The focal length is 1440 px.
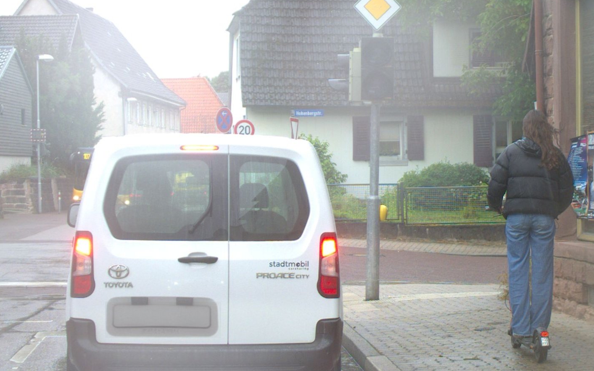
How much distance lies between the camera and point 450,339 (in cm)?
1260

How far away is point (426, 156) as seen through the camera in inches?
1628

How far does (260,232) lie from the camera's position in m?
8.83

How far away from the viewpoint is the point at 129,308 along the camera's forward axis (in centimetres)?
878

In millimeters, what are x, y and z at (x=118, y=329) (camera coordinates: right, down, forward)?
(-1087, 869, 8774)

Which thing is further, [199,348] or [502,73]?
[502,73]

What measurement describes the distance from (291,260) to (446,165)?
30342 millimetres

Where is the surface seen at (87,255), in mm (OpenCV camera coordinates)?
(-1382, 456, 9513)

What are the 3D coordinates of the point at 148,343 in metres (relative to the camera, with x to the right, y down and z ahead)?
(-0.91, 0.95, 8.76)

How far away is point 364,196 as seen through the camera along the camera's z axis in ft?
117

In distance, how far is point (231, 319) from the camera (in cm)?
879

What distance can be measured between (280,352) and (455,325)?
520 cm

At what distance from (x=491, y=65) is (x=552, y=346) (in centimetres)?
3214

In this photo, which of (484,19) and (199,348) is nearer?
(199,348)

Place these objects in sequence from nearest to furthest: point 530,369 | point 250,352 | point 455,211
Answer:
point 250,352
point 530,369
point 455,211

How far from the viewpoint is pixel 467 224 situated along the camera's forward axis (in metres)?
31.1

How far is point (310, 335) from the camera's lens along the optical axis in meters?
8.85

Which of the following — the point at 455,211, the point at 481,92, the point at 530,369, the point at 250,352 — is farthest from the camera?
the point at 481,92

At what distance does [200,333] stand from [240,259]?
505 mm

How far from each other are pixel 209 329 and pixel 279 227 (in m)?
0.75

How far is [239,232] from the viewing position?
8797 mm

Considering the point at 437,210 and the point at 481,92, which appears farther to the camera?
the point at 481,92

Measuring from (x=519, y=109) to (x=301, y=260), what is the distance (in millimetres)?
30787
